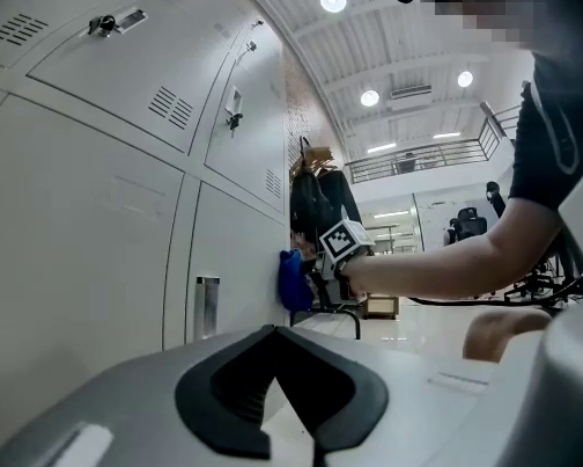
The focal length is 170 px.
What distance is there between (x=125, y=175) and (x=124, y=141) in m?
0.047

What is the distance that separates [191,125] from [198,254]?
0.217 metres

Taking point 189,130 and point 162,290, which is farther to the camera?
point 189,130

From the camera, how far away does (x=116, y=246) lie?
135mm

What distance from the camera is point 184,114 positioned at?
0.231 metres

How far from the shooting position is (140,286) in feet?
0.505

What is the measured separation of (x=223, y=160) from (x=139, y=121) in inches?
6.39

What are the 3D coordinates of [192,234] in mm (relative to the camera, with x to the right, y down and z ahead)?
(-143, 0, 230)

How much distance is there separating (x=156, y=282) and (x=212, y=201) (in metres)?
0.155

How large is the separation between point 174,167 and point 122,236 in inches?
4.85

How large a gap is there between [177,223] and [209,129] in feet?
0.636

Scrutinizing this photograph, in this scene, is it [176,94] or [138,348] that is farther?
[176,94]

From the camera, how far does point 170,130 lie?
0.684 ft

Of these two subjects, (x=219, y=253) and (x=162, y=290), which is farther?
(x=219, y=253)

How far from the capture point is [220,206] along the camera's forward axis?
0.945 feet

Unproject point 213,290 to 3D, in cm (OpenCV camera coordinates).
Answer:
(-11.6, 8.5, 23.7)

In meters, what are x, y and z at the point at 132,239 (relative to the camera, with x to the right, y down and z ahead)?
(-0.180, 0.004, 0.153)

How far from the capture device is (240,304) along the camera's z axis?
297mm

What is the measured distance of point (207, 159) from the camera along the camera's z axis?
0.271 meters

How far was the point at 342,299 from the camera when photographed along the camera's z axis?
0.308m

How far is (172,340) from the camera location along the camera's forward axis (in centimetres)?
17.4
